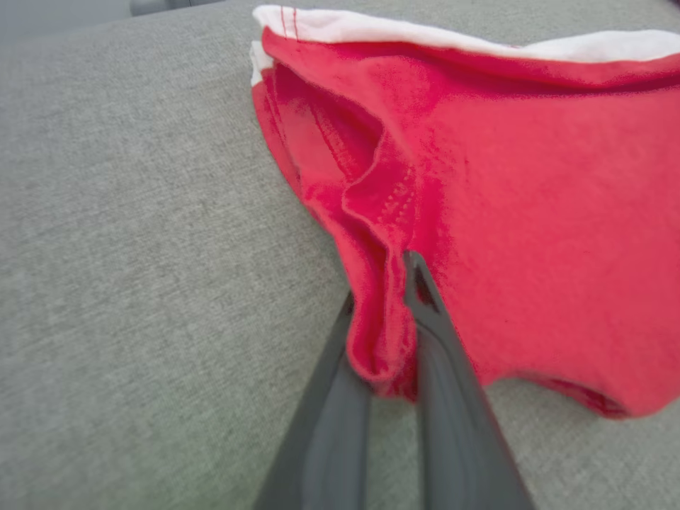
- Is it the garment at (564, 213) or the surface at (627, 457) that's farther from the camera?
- the garment at (564, 213)
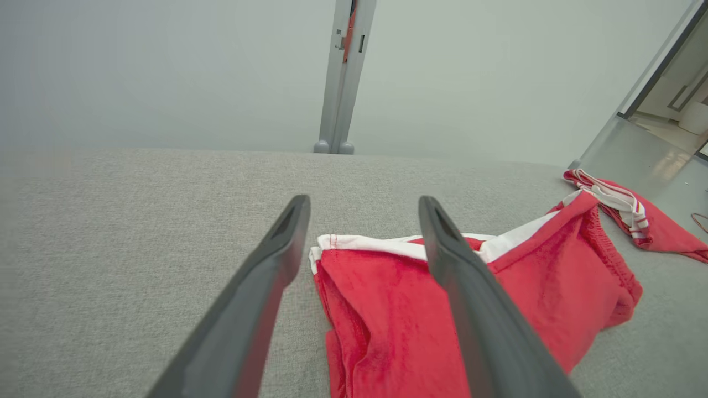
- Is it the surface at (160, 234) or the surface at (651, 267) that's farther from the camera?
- the surface at (651, 267)
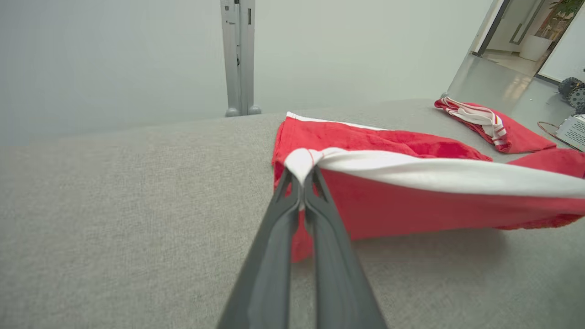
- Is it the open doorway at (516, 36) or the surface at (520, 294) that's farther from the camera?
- the open doorway at (516, 36)
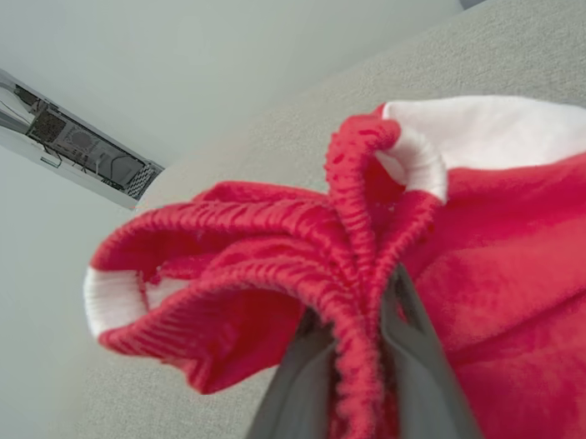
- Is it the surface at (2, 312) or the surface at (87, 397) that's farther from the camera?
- the surface at (2, 312)
